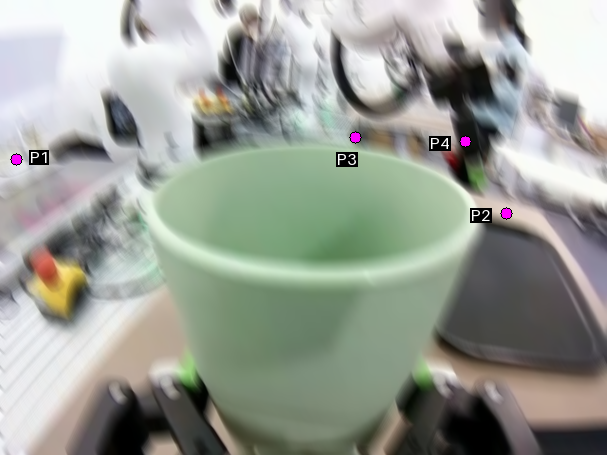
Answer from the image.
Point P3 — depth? 1741 mm
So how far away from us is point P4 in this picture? 387 mm
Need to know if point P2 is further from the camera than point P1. no
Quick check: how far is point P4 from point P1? 1170 mm
